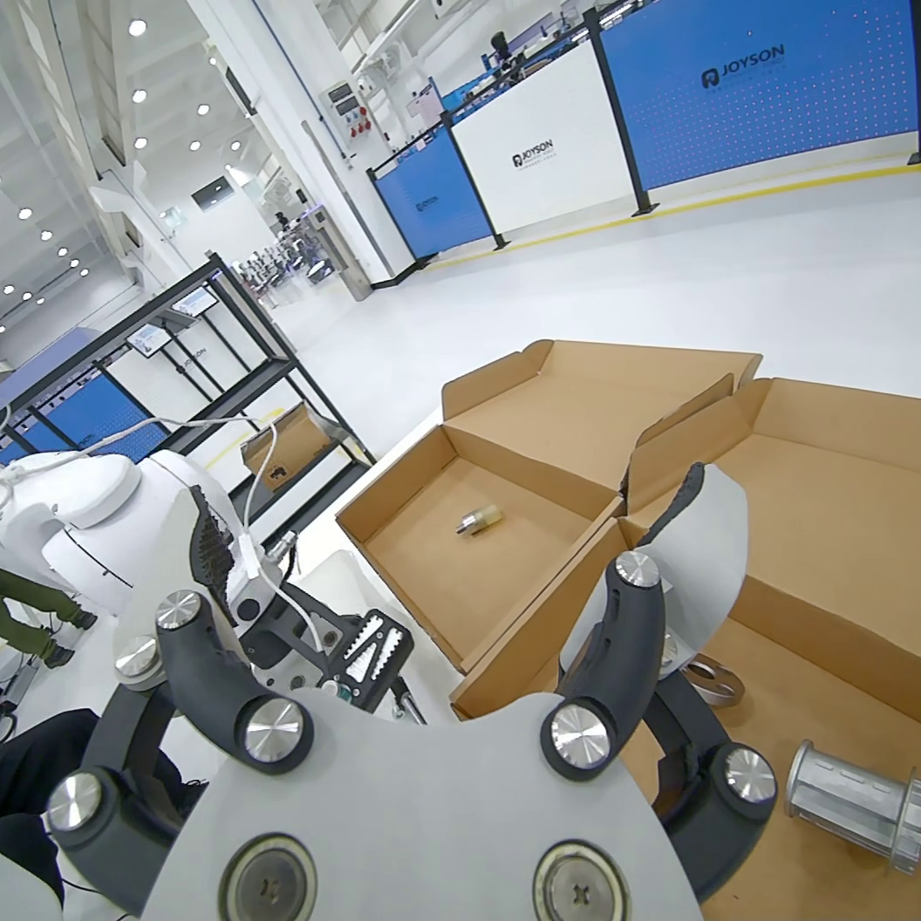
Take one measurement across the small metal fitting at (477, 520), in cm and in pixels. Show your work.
Real span ≈ 5.9 cm
Endpoints: (456, 531), (499, 510)
Span in the image = √((499 − 456)² + (531 − 510)²) = 48 px
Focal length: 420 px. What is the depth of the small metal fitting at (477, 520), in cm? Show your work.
Distance from the camera = focal length × real span / span in the image = 420 × 5.9 / 48 = 51.6 cm
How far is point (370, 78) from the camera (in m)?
4.33
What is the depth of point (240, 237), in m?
4.61
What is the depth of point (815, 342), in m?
1.27
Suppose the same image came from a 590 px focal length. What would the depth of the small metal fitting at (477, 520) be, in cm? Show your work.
Distance from the camera = focal length × real span / span in the image = 590 × 5.9 / 48 = 72.5 cm
